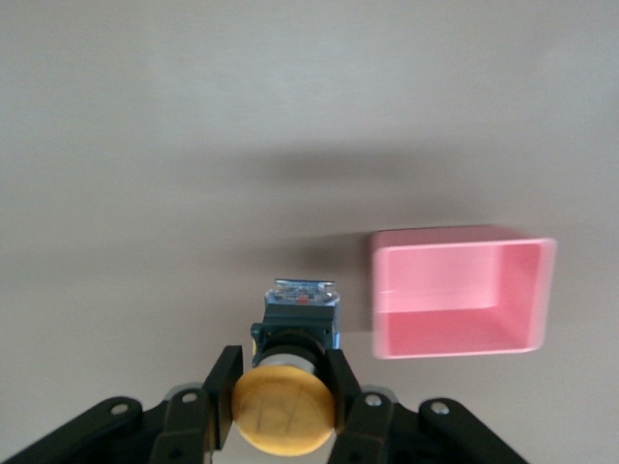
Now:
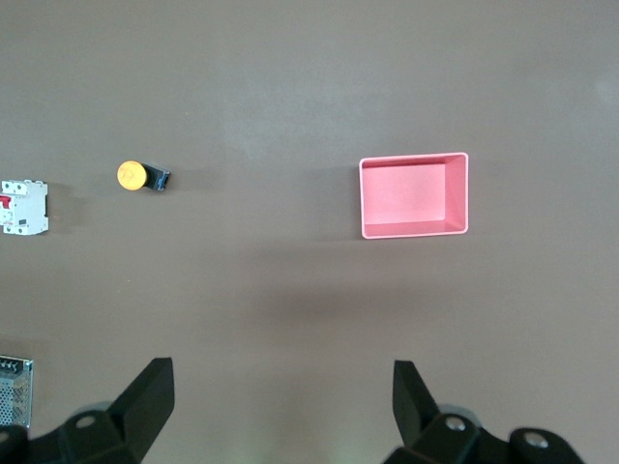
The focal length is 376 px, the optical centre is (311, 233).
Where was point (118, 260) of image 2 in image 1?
[29, 357]
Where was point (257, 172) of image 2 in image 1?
[223, 242]
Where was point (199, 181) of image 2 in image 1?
[137, 253]
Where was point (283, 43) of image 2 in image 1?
[259, 41]
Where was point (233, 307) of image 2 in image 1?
hidden
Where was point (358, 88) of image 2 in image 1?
[379, 118]
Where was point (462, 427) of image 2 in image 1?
on the gripper
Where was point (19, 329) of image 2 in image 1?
out of view
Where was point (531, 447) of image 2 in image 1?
on the gripper
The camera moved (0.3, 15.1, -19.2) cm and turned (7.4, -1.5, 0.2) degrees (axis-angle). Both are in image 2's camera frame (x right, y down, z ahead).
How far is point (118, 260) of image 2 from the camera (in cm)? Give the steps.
Same point in image 1: (29, 357)
Lens distortion: small
Without the rotation = (29, 357) rotated by (-7.4, 1.5, -0.2) degrees = (30, 411)
Disparity in y = 411 - 260 = 151 px
Pixels from centre = 411 - 233 = 178 px
Depth = (focal length * move down - pixels from centre * move ahead) / disparity = (376 * 15.1 - 178 * (-19.2)) / 151 = (5677.6 - (-3417.6)) / 151 = 9095.2 / 151 = 60.2 cm
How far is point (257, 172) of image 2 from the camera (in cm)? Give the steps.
Same point in image 1: (223, 242)
Lens distortion: small
Without the rotation = (223, 242) rotated by (-7.4, 1.5, -0.2) degrees = (232, 291)
Disparity in y = 291 - 172 = 119 px
Pixels from centre = 291 - 233 = 58 px
Depth = (focal length * move down - pixels from centre * move ahead) / disparity = (376 * 15.1 - 58 * (-19.2)) / 119 = (5677.6 - (-1113.6)) / 119 = 6791.2 / 119 = 57.1 cm
